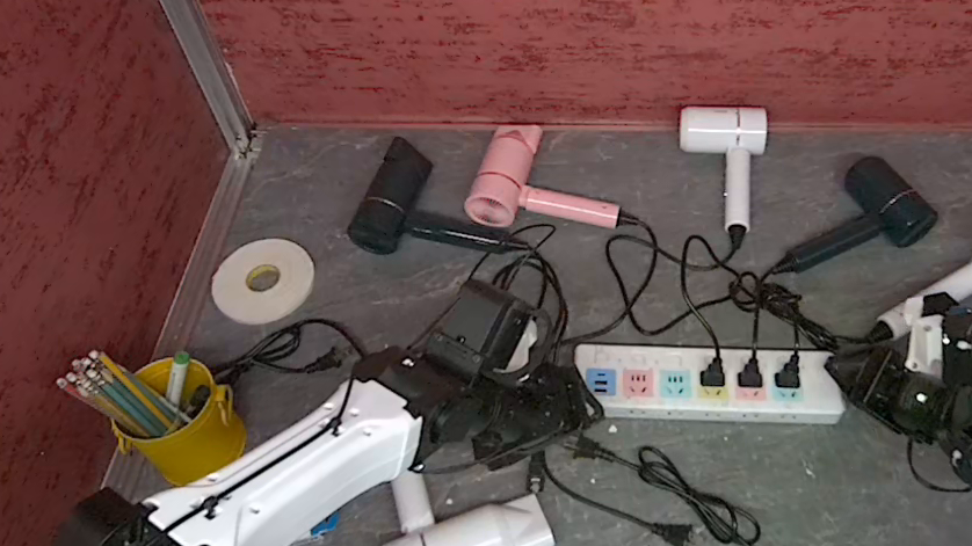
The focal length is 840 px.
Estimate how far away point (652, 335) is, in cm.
102.3
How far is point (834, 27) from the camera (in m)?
1.11
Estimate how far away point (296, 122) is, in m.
1.25
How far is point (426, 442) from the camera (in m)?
0.61
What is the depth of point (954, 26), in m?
1.12
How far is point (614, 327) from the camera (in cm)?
102.0
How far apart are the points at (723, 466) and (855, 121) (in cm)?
59.0
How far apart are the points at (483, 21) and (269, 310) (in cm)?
45.5
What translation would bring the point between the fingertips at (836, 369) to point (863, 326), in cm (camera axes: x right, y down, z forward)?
5.6, -3.6, 8.5
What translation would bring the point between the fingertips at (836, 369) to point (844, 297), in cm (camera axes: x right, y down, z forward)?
4.2, -6.8, 11.5
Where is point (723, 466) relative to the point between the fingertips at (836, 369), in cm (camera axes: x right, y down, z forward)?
-13.0, 10.2, -2.3
